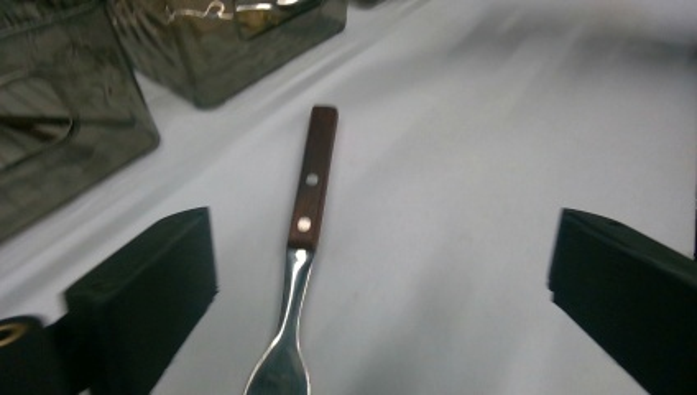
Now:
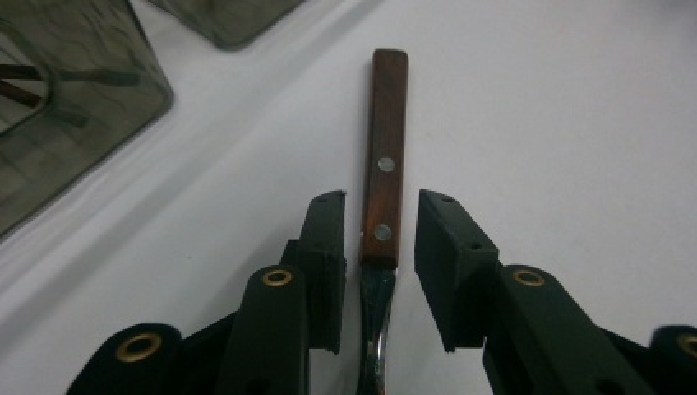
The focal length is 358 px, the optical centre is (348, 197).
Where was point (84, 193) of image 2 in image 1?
[84, 204]
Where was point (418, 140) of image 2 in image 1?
[343, 168]
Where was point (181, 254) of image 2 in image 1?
hidden
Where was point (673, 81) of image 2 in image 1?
[544, 127]
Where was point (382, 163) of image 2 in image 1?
[309, 180]
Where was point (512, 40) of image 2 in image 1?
[422, 101]
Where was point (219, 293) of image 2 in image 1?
hidden
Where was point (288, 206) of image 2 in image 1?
[238, 213]
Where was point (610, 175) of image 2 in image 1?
[492, 190]
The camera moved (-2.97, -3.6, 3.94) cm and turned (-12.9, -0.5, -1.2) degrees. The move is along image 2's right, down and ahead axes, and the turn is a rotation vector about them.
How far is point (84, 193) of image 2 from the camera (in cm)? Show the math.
In image 1: (84, 204)
Lens distortion: small
Without the rotation = (84, 204) rotated by (12.9, 0.5, 1.2) degrees = (84, 117)
Shift in y = 117 - 193 = -76 px
Pixels from centre = 117 - 197 = -80 px
Depth = (focal length * move down - pixels from centre * move ahead) / shift = (358 * (-3.6) - (-80) * 3.94) / (-76) = (-1288.8 - (-315.2)) / (-76) = -973.6 / (-76) = 12.8 cm
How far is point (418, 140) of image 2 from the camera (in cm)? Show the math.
In image 1: (343, 168)
Lens distortion: small
Without the rotation = (343, 168) rotated by (12.9, 0.5, 1.2) degrees = (347, 84)
Shift in x = 347 - 418 = -71 px
Pixels from centre = 347 - 348 = -1 px
Depth = (focal length * move right - pixels from centre * move ahead) / shift = (358 * (-2.97) - (-1) * 3.94) / (-71) = (-1063.26 - (-3.94)) / (-71) = -1059.32 / (-71) = 14.9 cm
